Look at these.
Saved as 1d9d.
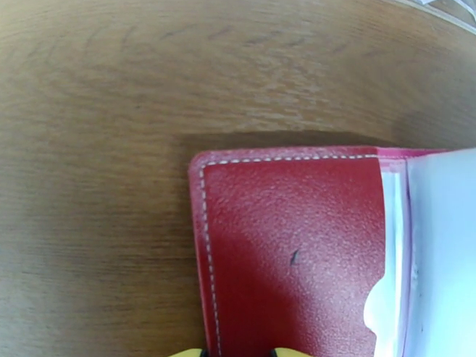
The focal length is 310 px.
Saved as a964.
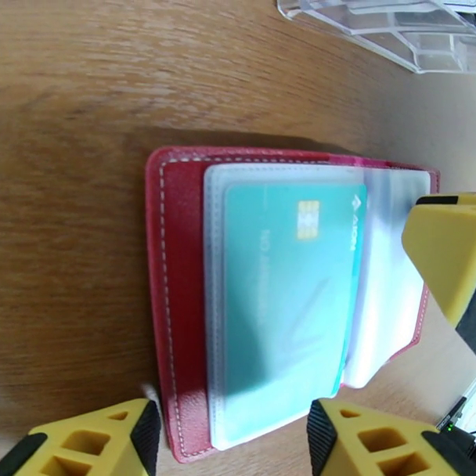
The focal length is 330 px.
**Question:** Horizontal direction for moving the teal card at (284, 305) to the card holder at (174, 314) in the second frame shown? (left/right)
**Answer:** left

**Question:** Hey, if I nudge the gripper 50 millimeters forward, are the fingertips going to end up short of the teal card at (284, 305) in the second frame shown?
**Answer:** no

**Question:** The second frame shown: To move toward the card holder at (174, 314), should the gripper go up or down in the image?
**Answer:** up

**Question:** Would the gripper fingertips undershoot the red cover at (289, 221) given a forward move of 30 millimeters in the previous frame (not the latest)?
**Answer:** no

